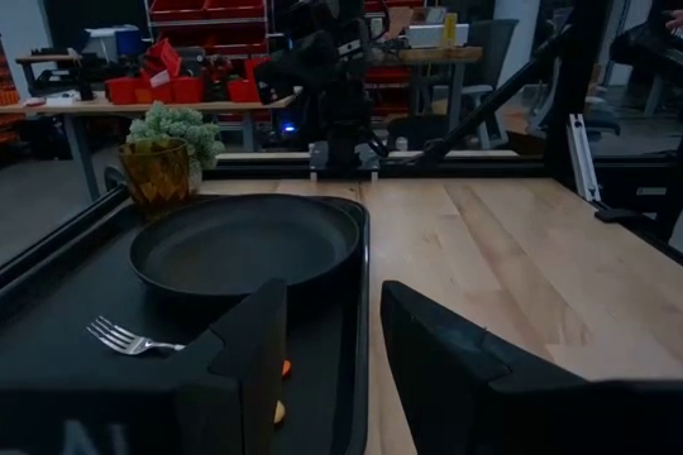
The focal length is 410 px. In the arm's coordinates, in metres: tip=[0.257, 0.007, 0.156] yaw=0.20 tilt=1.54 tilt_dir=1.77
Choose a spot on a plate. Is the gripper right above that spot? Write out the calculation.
Plate: at (244, 240)
Going straight down, the gripper lands: below the image
Error right in the image ≈ -0.090 m
Error up in the image ≈ 0.377 m
Image right, in the arm's axes = (cos(yaw), sin(yaw)) = (cos(0.20), sin(0.20)) = (0.980, 0.199)
Image up, in the arm's axes = (-sin(yaw), cos(yaw)) = (-0.199, 0.980)
Move = error right × image right + error up × image up = -0.090 × (0.980, 0.199) + 0.377 × (-0.199, 0.980) = (-0.163, 0.352) m
Goal = tip + move = (0.257, 0.007) + (-0.163, 0.352) = (0.094, 0.359) m
Distance to move = √((-0.163)² + 0.352²) = 0.388 m
Lined up (within 0.02 m)? 0.388 ≥ 0.02, so no
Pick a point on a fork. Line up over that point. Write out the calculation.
Fork: at (130, 340)
Going straight down, the gripper lands: below the image
Error right in the image ≈ -0.164 m
Error up in the image ≈ 0.197 m
Image right, in the arm's axes = (cos(yaw), sin(yaw)) = (cos(0.20), sin(0.20)) = (0.980, 0.199)
Image up, in the arm's axes = (-sin(yaw), cos(yaw)) = (-0.199, 0.980)
Move = error right × image right + error up × image up = -0.164 × (0.980, 0.199) + 0.197 × (-0.199, 0.980) = (-0.200, 0.160) m
Goal = tip + move = (0.257, 0.007) + (-0.200, 0.160) = (0.057, 0.167) m
Distance to move = √((-0.200)² + 0.160²) = 0.256 m
Lined up to begin with (within 0.02 m)? 0.256 ≥ 0.02, so no
